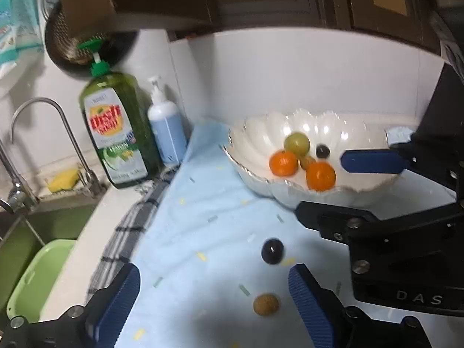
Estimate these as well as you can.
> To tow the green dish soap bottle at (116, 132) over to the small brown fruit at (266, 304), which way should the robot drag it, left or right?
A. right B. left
A
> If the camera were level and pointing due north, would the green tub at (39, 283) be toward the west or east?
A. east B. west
B
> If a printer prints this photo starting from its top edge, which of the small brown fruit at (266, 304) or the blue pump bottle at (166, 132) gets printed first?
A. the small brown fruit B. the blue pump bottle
B
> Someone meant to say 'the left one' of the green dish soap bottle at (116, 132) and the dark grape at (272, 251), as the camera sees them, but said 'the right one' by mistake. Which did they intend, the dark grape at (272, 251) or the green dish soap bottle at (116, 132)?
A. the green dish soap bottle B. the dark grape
A
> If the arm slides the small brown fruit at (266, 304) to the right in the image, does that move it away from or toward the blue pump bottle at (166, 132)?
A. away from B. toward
A
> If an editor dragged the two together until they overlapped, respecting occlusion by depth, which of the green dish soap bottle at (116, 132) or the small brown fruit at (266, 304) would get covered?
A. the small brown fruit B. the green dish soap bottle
B
